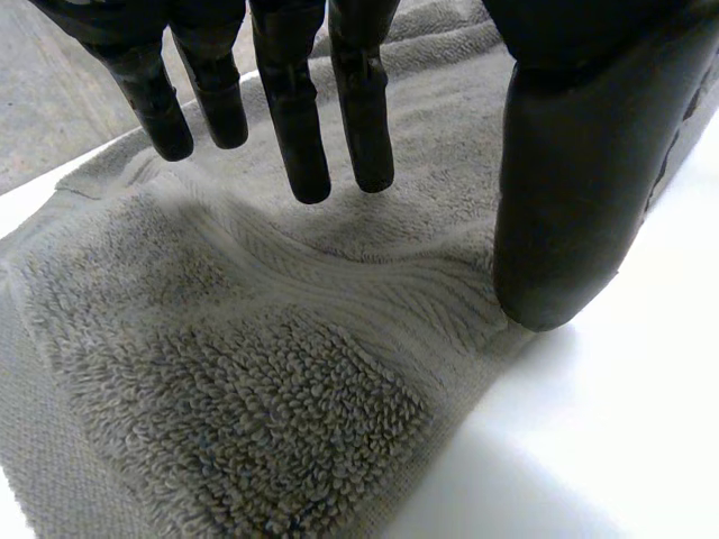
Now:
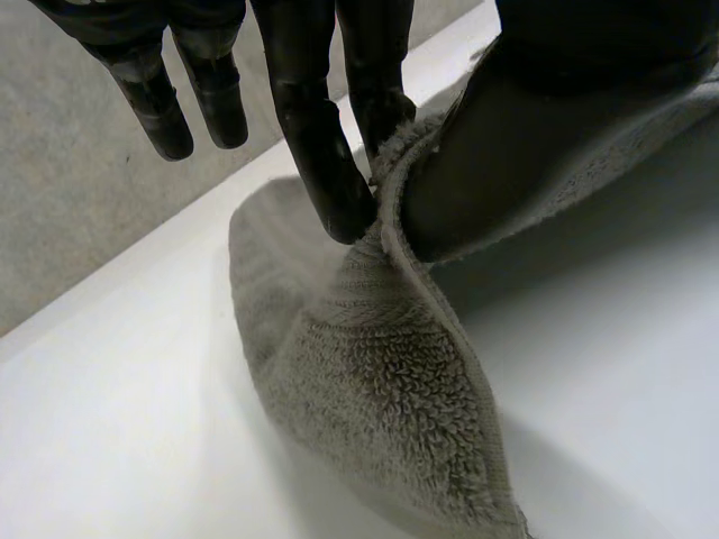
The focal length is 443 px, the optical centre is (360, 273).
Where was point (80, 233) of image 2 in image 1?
out of view
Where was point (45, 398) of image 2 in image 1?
out of view
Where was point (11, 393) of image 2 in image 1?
out of view
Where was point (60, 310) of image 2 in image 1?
out of view
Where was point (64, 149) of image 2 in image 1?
out of view
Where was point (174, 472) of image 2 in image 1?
out of view
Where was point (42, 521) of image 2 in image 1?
out of view
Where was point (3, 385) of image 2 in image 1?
out of view
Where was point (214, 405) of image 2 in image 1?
out of view
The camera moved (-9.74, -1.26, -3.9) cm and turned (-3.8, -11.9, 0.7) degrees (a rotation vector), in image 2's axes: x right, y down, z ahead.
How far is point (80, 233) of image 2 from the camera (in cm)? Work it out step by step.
Same point in image 1: out of view, so can't triangulate
Estimated depth ≈ 60.9 cm
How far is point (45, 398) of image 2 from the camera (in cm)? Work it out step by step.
Same point in image 1: out of view, so can't triangulate
Estimated depth ≈ 39.9 cm
